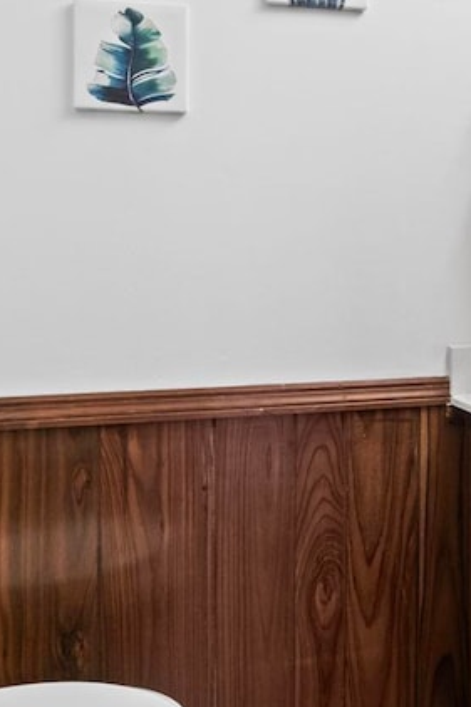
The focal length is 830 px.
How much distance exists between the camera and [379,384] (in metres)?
1.67

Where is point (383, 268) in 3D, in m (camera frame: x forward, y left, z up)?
(1.65, -0.30, 0.17)

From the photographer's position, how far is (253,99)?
158cm

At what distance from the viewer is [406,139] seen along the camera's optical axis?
163 cm

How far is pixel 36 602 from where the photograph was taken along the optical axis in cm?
163

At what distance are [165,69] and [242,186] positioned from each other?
0.26 meters

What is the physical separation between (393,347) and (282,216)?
0.35 meters

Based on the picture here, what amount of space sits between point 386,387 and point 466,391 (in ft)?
0.58

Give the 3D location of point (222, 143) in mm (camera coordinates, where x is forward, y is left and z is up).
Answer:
(1576, 24, 407)

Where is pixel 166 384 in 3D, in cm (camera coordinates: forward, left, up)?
(162, 12, -5)

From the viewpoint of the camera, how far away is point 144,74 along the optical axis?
5.01ft

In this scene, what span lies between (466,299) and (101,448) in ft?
2.57

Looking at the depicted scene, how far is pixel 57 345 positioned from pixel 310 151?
60 centimetres

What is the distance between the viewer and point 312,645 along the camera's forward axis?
5.65 ft

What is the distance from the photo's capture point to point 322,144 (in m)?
1.61

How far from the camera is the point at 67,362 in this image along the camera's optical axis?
5.20 ft

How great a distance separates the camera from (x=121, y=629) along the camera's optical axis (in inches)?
65.2

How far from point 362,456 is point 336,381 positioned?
0.54 feet
